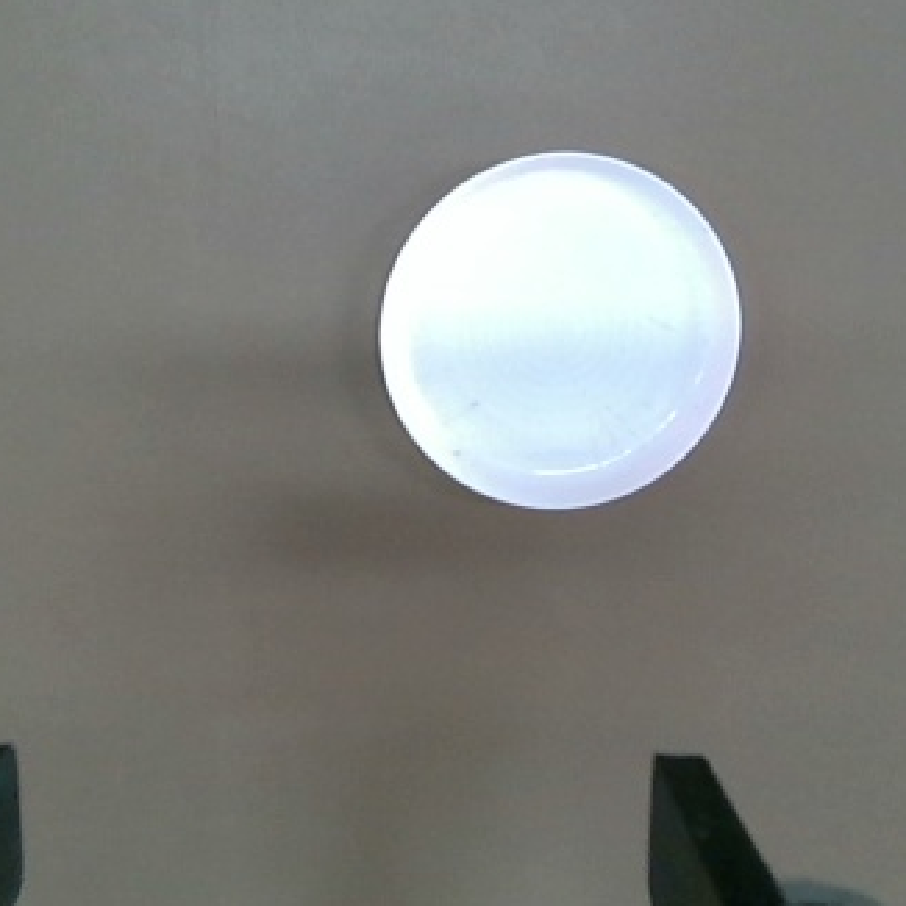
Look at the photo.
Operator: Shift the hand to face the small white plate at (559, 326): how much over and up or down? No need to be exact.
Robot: 91 millimetres to the right and 45 millimetres up
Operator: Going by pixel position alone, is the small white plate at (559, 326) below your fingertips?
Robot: no
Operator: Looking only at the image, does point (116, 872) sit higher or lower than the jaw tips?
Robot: lower
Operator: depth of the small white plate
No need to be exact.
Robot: around 567 millimetres
